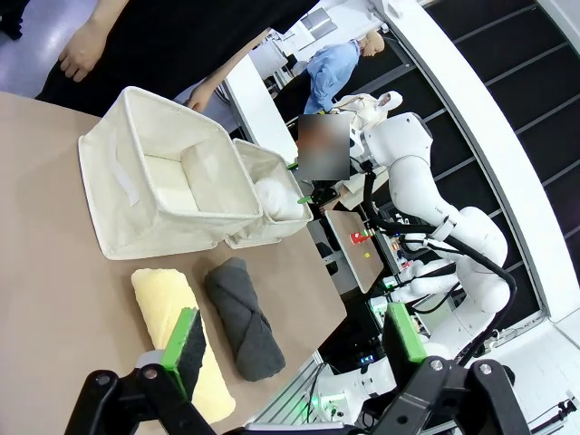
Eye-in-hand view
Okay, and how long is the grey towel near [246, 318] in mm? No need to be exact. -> 206 millimetres
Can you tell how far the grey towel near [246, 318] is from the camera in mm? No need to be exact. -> 524 millimetres
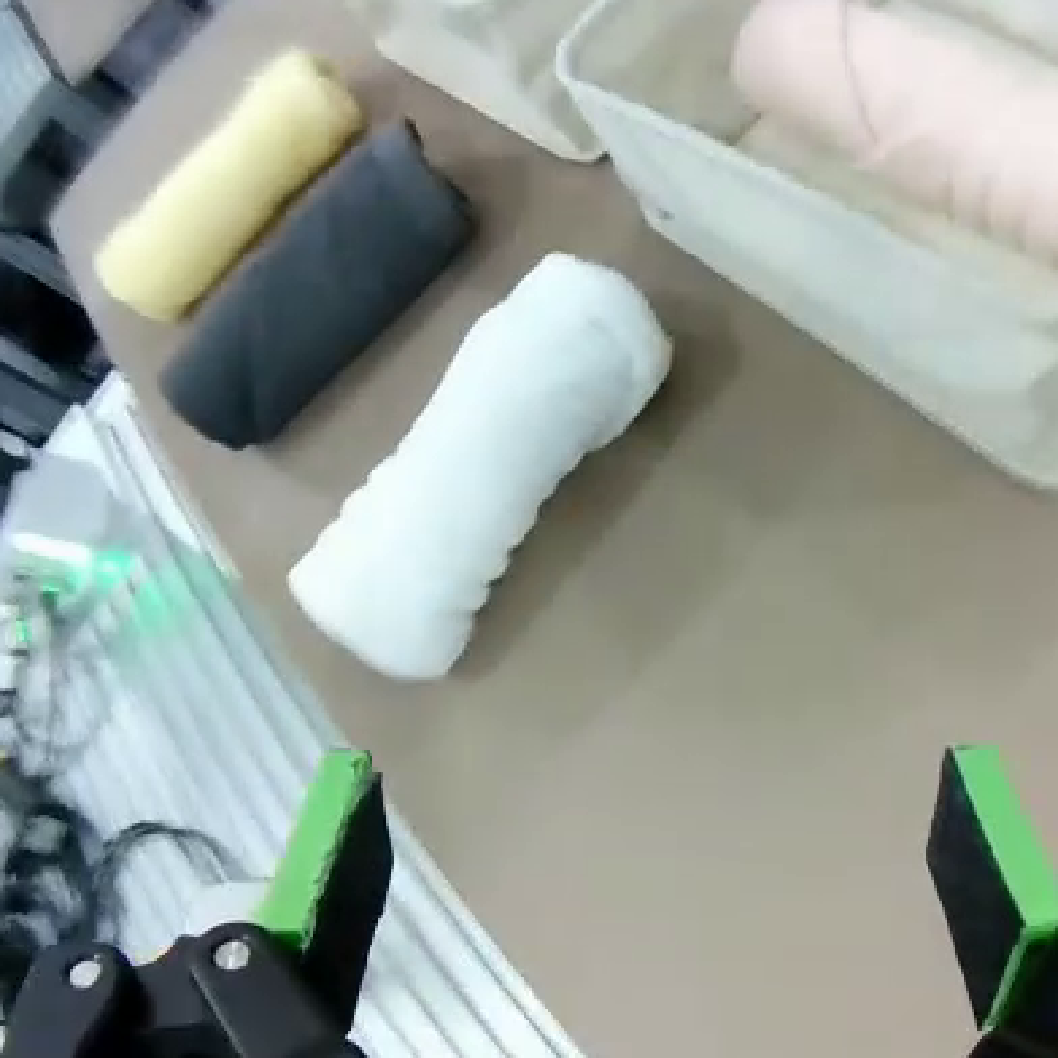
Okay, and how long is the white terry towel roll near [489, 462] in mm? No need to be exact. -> 209 millimetres
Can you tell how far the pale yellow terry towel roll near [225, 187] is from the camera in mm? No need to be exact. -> 587 millimetres
